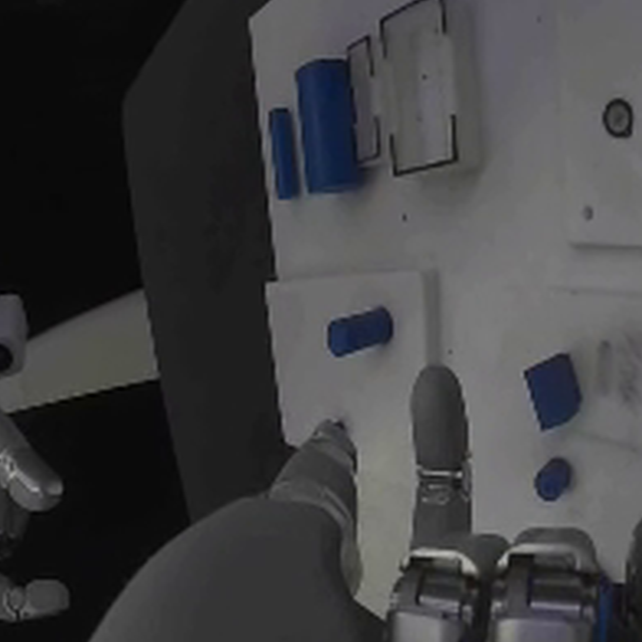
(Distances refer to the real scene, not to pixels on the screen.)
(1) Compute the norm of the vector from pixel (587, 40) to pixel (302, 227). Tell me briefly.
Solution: Best guess: 0.205 m.
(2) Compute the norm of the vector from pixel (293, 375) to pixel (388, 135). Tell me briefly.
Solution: Best guess: 0.160 m.
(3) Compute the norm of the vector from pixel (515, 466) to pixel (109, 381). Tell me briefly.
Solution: Best guess: 1.567 m.
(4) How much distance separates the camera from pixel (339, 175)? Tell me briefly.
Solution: The camera is 0.254 m from pixel (339, 175).
